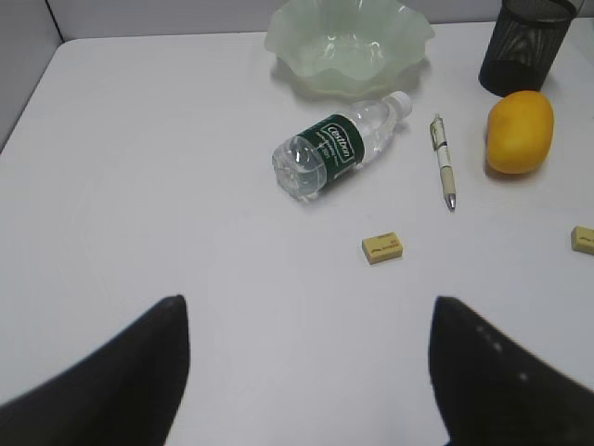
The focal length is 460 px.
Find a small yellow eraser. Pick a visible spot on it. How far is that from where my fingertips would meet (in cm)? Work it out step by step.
Where the fingertips would meet: at (307, 341), depth ≈ 12.0 cm
Small yellow eraser: at (582, 236), depth ≈ 41.9 cm
Ahead = object depth - fingertip depth = 41.9 - 12.0 = 29.9 cm
Right of the fingertips ≈ 25.6 cm
Down from the fingertips ≈ -0.8 cm
Total distance = √(ahead² + right² + down²) = √(29.9² + 25.6² + (-0.8)²) = 39.4 cm
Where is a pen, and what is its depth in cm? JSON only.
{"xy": [438, 134], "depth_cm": 51.7}
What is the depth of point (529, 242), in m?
0.429
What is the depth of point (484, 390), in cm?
8.9
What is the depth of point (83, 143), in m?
0.521
